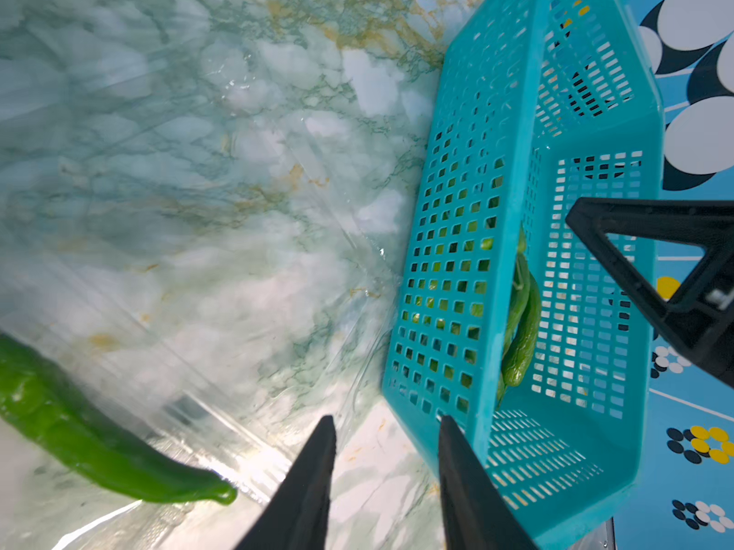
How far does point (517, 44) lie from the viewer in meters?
0.16

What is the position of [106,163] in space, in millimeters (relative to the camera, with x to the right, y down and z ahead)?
(-110, -44, 133)

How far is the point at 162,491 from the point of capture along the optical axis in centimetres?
12.9

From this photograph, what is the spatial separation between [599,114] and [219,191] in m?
0.37

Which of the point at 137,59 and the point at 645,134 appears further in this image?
the point at 645,134

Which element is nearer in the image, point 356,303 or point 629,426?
point 356,303

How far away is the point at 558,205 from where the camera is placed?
350 mm

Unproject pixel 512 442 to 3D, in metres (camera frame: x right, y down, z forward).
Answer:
(0.112, 0.119, 0.237)

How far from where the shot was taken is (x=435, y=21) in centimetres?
23.9

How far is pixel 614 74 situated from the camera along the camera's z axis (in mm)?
260

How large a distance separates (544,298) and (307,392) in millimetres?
277

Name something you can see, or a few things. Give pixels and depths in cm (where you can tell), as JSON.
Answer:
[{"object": "clear container", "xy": [258, 332]}, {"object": "loose pepper", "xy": [69, 424], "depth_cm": 11.9}, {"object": "basket", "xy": [459, 266], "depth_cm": 16.4}]

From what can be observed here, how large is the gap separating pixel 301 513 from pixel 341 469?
0.16 m

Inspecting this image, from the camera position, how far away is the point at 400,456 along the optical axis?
239 mm

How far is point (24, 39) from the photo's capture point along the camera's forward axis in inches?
4.63

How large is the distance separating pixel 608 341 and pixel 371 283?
0.798ft

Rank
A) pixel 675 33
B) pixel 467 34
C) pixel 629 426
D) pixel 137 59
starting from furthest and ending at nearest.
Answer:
pixel 675 33
pixel 629 426
pixel 467 34
pixel 137 59

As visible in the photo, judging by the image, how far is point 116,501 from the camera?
14.4 cm
